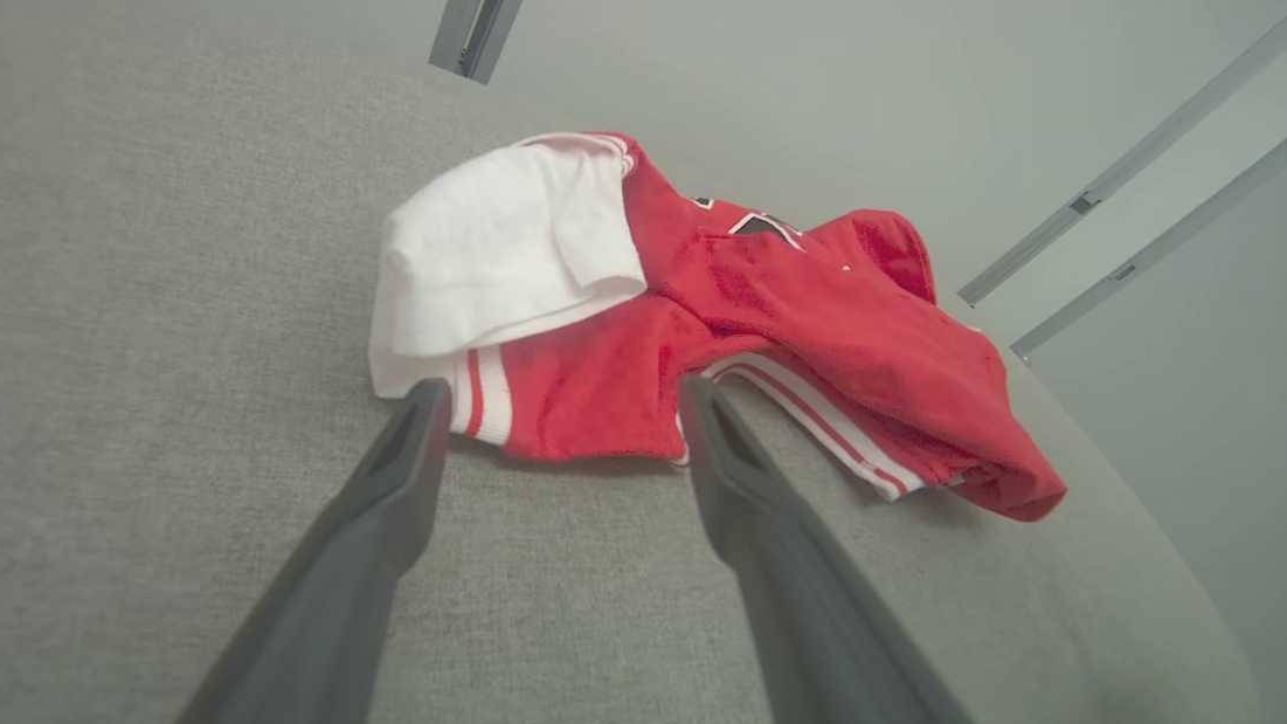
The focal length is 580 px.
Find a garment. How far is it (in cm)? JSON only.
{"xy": [509, 249], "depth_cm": 17.3}
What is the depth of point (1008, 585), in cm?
26.7
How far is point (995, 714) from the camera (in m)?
0.214
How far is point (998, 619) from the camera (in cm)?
24.8
